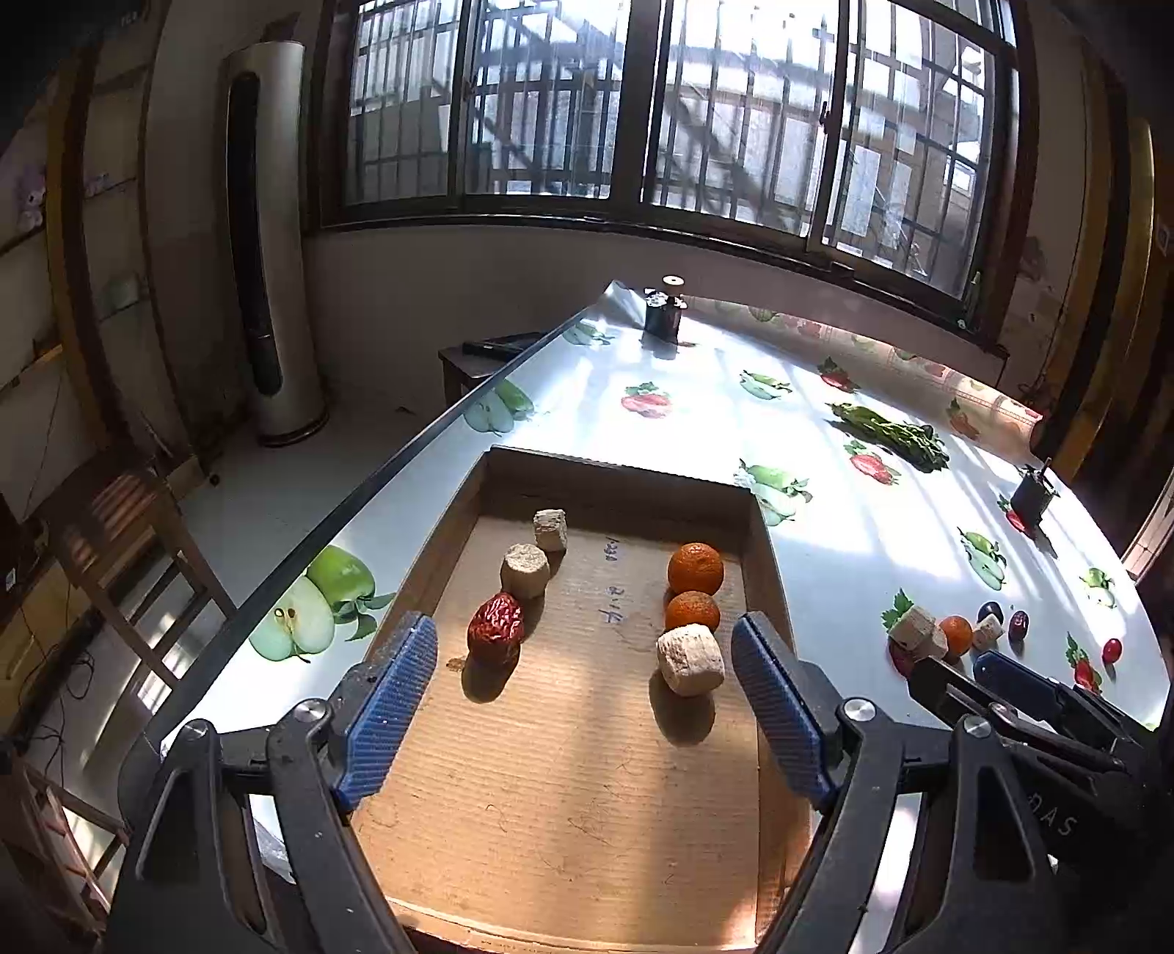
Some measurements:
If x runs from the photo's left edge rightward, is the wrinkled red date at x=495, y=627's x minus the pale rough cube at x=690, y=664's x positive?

No

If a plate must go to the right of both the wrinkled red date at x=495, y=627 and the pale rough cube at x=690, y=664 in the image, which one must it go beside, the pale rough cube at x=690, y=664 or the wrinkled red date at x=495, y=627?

The pale rough cube

